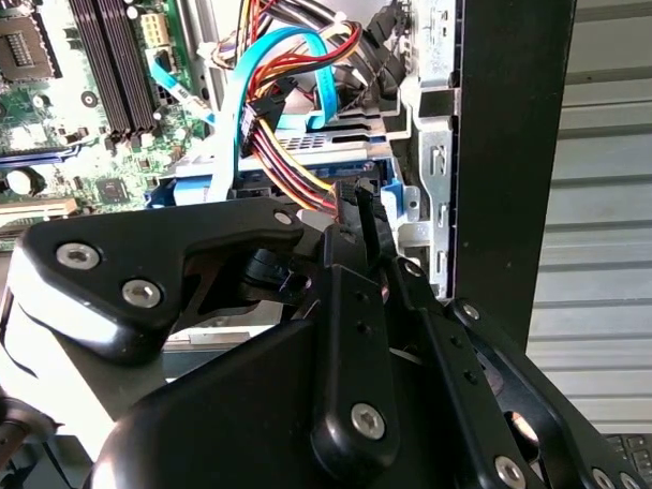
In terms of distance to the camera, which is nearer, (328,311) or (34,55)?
(328,311)

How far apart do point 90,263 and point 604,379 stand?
511 millimetres

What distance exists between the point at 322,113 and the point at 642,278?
13.24 inches

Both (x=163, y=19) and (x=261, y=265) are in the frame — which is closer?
(x=261, y=265)

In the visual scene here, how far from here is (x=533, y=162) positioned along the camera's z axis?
160 mm

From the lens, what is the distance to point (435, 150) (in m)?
0.165

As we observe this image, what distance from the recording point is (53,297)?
0.219 feet

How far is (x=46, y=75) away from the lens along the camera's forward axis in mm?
308

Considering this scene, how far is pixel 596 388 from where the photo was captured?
44.5 centimetres

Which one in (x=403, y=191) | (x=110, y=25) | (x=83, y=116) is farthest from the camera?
(x=83, y=116)

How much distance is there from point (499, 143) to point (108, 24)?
27.2 cm

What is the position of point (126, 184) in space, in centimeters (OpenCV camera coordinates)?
(-16.5, -4.9, 34.8)

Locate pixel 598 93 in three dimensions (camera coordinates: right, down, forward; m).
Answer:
(0.200, -0.111, 0.311)

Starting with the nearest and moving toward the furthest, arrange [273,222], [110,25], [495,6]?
[273,222] < [495,6] < [110,25]

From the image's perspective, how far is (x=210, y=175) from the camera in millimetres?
197

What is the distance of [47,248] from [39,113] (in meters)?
0.325

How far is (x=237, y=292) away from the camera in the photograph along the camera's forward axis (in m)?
0.112

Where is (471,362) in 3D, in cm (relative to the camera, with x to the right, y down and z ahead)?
(3.2, 2.6, 9.2)

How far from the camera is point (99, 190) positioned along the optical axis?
13.78 inches

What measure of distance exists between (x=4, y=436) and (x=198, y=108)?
1.606 ft

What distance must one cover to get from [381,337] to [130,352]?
47 millimetres

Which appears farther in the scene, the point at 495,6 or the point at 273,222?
the point at 495,6

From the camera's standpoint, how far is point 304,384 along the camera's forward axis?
0.074m
